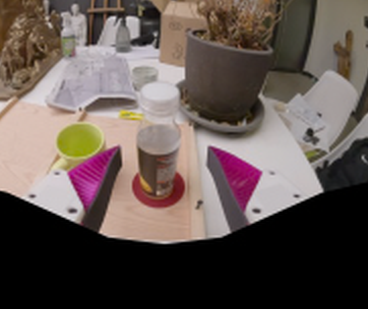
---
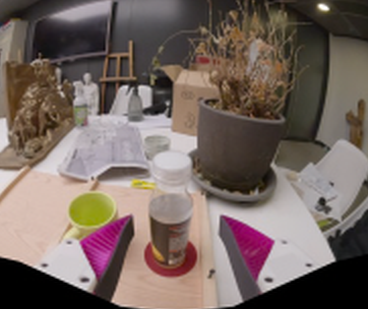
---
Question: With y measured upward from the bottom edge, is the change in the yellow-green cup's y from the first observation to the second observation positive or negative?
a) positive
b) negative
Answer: b

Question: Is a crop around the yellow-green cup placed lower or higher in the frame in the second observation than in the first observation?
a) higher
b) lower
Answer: b

